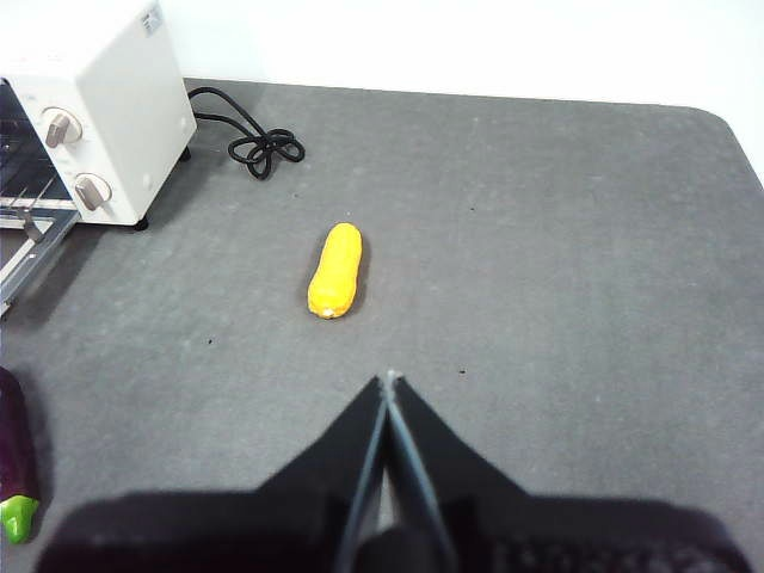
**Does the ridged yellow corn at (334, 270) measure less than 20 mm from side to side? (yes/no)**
No.

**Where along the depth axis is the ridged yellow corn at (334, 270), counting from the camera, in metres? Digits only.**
0.539

